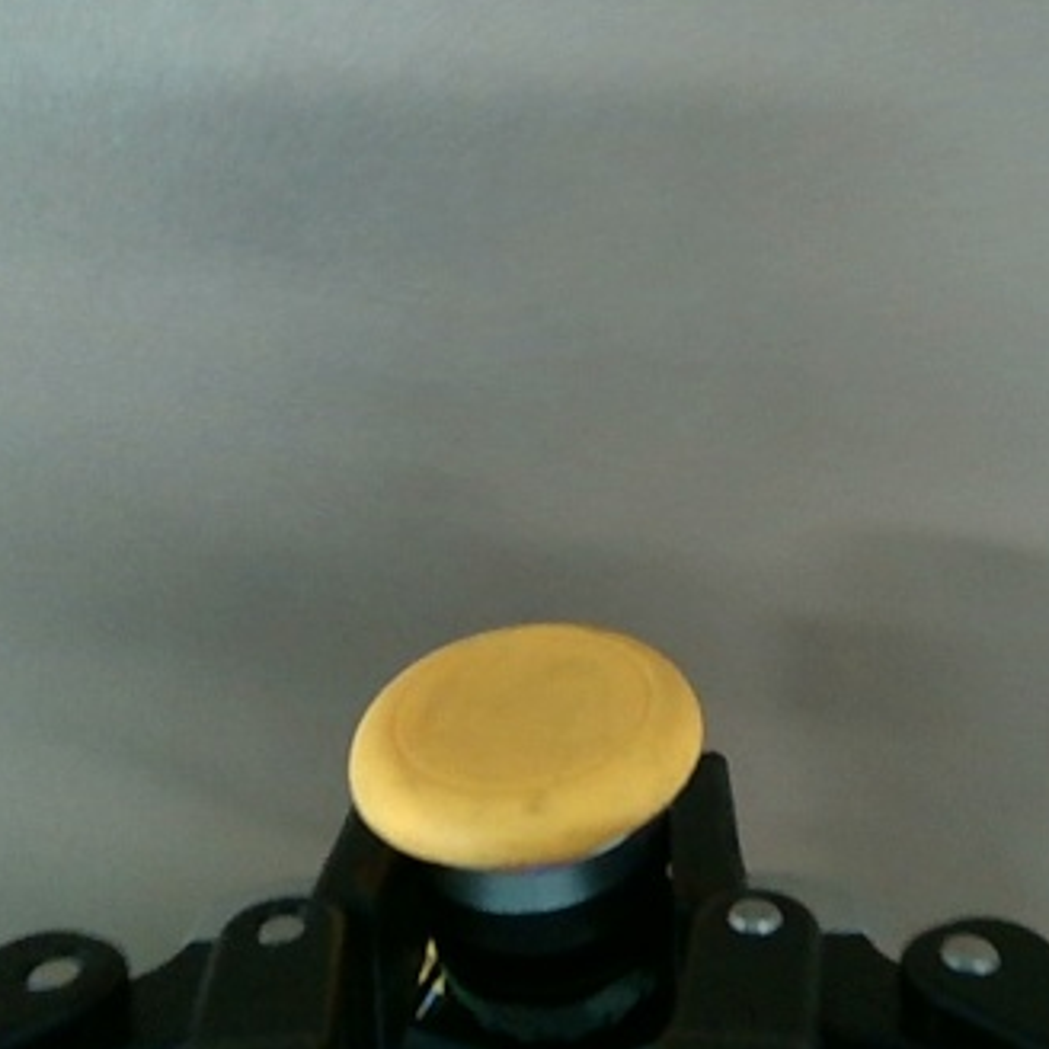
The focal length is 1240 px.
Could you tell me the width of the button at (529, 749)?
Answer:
0.038 m.
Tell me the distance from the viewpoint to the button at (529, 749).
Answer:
0.131 m.
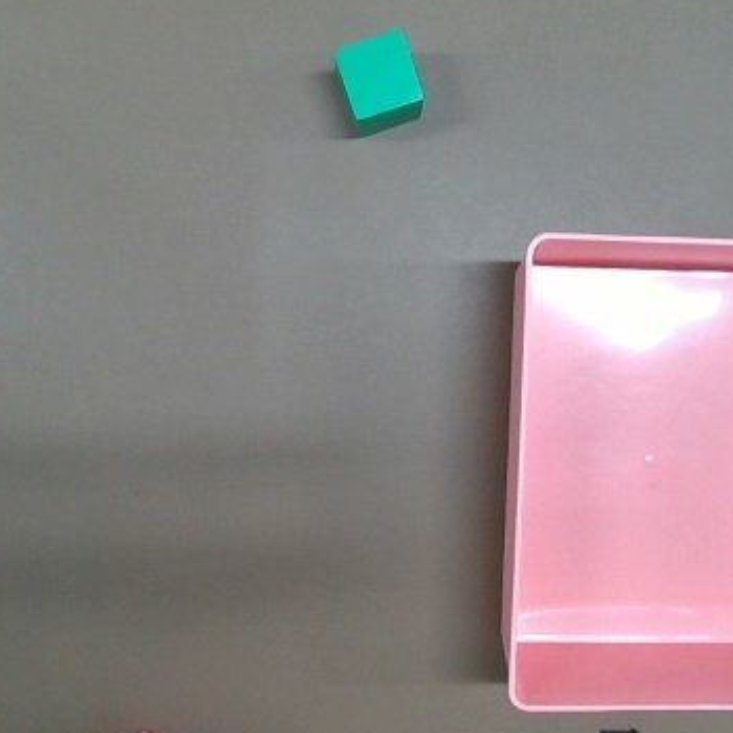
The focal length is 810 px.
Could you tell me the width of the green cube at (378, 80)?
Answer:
0.053 m.
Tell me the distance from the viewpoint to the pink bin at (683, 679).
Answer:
0.597 m.
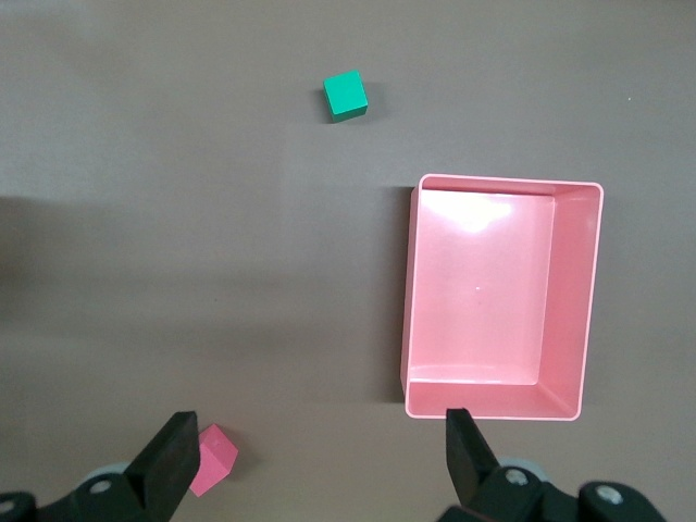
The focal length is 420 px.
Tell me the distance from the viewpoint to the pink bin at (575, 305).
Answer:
0.584 m.
